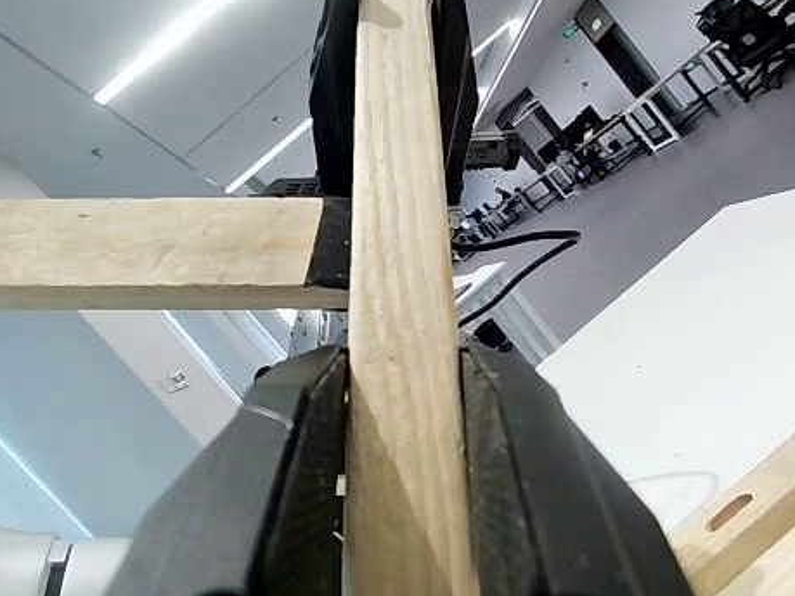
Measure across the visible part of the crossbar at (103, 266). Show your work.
True size ≈ 3.0 cm
Opposite edges: (103, 200), (103, 309)
Size in pixels = 309 − 200 = 109 px
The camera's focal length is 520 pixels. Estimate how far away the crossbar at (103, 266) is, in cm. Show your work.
Depth = focal length × true size ÷ size in pixels = 520 × 3.0 ÷ 109 = 14.3 cm
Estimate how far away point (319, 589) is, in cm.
7.4
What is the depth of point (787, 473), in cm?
23.6
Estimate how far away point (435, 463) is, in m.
0.084
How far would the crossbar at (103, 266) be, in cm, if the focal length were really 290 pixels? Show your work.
Depth = focal length × true size ÷ size in pixels = 290 × 3.0 ÷ 109 = 8.0 cm
